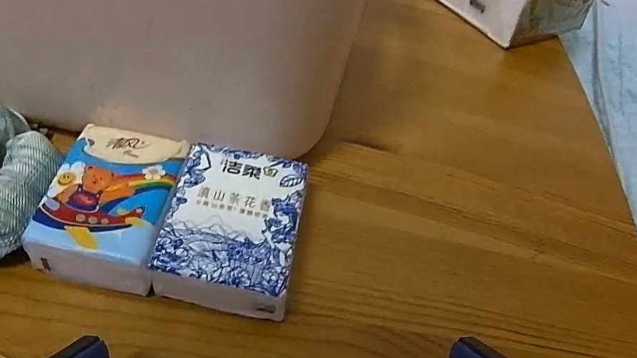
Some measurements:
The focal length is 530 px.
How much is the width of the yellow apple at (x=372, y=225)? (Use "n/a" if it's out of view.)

n/a

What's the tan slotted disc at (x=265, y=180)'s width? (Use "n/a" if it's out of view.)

n/a

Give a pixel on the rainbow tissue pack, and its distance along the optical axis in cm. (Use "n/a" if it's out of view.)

(x=99, y=213), 18.2 centimetres

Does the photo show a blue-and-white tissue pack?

Yep

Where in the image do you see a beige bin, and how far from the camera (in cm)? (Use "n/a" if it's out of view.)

(x=121, y=3), 16.6 centimetres

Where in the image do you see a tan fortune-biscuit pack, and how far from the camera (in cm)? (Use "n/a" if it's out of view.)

n/a

